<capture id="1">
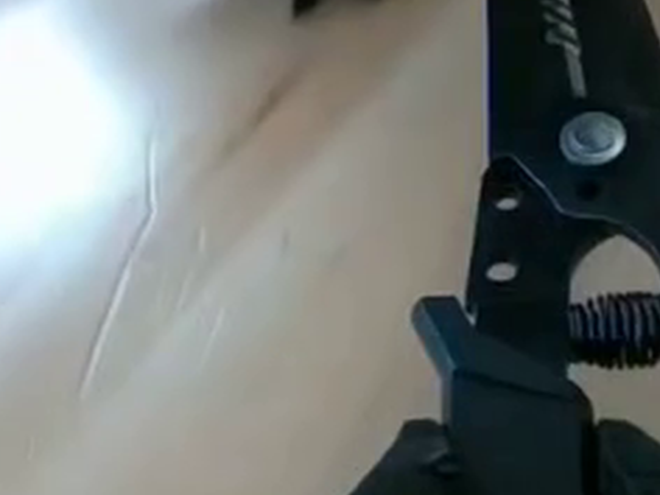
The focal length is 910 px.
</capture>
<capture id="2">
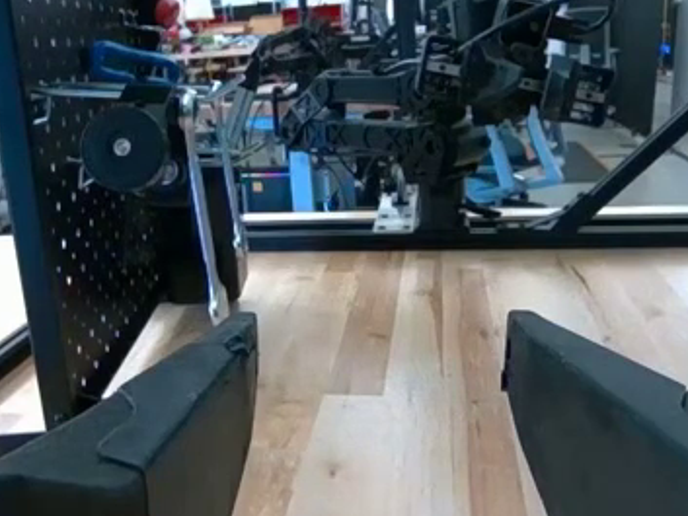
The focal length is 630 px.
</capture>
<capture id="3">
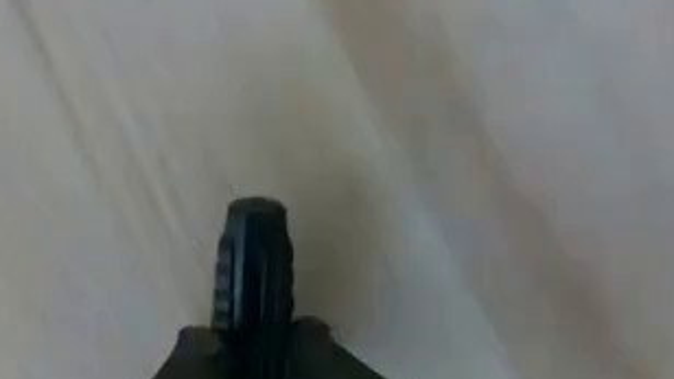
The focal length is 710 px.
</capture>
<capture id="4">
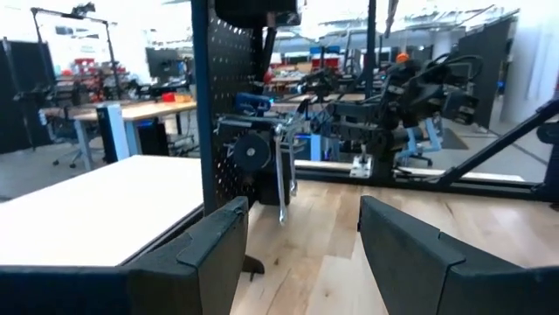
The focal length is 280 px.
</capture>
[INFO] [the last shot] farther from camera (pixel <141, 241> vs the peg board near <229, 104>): pixel <141, 241>
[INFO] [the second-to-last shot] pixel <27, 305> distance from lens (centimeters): 11
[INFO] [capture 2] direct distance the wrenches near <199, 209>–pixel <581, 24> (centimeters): 43
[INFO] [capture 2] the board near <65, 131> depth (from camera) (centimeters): 37
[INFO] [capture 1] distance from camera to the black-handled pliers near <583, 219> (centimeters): 11
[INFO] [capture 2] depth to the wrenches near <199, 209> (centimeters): 35
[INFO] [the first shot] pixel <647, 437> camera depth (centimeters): 9
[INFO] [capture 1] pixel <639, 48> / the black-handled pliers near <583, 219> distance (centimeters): 3
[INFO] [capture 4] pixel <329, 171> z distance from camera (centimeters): 82
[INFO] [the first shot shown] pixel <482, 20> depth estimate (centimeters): 25
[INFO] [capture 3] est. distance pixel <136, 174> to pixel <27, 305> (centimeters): 3
